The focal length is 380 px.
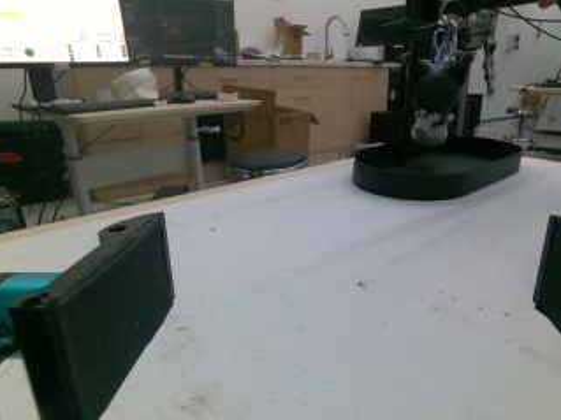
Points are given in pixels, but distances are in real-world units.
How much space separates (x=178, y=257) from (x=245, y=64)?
2589 mm

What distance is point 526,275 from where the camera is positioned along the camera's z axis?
10.02 inches

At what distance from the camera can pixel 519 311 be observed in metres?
0.216

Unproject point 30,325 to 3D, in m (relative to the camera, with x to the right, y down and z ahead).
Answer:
(-0.033, 0.015, 0.053)

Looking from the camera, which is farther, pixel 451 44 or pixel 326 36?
pixel 326 36

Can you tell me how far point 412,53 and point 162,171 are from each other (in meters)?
1.825

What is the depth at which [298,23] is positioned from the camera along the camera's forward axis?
321.3cm

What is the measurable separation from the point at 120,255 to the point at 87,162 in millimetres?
2058

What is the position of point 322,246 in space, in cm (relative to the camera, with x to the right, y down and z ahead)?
(3.5, 3.0, 31.1)

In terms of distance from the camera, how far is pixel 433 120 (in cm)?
52.0

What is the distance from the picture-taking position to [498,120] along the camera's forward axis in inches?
164.61

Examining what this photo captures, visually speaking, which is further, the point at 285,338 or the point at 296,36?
the point at 296,36

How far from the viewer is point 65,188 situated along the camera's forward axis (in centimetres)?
244.2

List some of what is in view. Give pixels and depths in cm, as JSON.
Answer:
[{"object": "small black-and-white plush toy", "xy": [429, 102], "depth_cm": 51.7}]

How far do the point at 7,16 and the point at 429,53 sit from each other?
1473 millimetres

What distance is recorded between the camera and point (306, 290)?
0.250 metres

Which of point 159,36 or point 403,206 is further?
point 159,36

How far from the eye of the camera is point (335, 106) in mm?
3197
